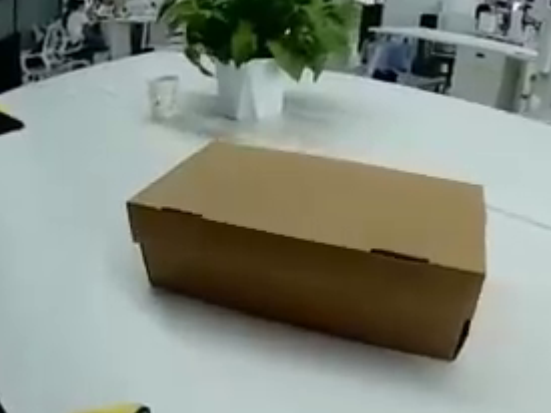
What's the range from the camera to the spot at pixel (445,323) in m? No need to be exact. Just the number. 0.29
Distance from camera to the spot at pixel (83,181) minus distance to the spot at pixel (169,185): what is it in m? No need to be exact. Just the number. 0.23
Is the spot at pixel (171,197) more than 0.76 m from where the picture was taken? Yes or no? No.
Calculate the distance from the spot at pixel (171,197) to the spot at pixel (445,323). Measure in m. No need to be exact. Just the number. 0.25
